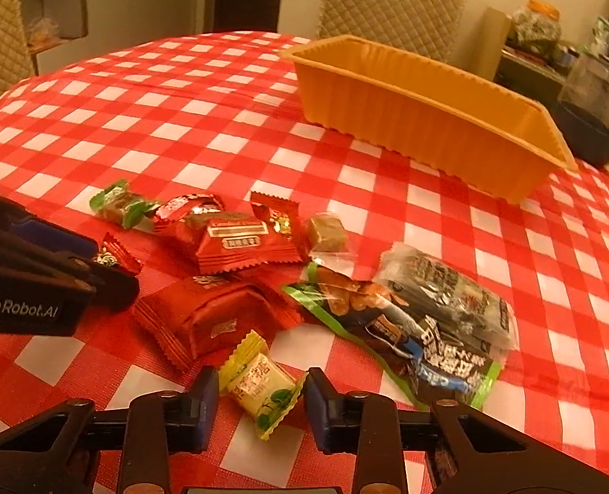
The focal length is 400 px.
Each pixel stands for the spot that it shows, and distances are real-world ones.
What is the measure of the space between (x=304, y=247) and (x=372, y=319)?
0.218 ft

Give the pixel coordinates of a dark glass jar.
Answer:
(597, 112)

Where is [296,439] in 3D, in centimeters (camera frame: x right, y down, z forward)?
(-0.2, 7.8, 15.2)

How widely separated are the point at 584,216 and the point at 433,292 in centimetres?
28.7

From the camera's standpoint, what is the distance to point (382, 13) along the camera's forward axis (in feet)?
3.526

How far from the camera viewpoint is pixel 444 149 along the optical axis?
0.324 meters

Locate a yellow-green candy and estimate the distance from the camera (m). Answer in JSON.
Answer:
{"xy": [263, 388], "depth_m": 0.153}

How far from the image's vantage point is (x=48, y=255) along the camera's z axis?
11.9 cm

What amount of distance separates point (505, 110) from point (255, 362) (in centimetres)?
43.5

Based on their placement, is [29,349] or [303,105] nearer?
[29,349]

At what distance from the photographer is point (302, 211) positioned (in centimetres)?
26.9

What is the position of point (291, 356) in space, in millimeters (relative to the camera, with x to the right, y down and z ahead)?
(-5, 51, 183)

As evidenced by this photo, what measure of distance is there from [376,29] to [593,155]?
33.15 inches

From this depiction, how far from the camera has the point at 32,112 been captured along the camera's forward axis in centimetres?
34.2

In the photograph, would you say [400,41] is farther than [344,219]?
Yes

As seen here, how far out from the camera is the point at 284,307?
187mm

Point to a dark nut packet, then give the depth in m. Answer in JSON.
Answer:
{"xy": [403, 334], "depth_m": 0.178}

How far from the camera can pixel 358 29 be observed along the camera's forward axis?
1.118 m

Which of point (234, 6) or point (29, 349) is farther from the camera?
point (234, 6)

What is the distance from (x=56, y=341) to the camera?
164 mm
